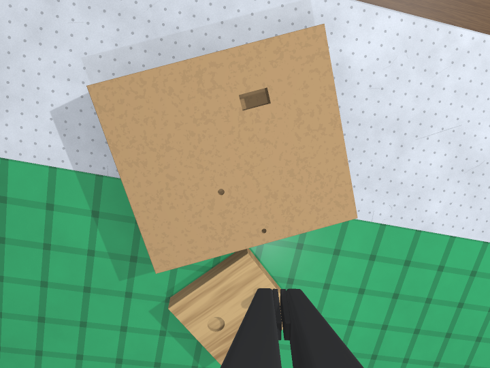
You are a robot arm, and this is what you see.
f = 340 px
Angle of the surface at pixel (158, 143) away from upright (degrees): 90
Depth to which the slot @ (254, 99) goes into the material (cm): 1.6
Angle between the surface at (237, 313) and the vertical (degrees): 90
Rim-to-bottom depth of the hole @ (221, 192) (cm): 0.4
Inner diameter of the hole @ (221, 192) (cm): 0.6
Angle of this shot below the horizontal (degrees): 74
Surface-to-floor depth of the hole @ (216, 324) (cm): 0.4
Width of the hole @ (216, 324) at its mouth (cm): 1.9
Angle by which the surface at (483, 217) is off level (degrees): 0
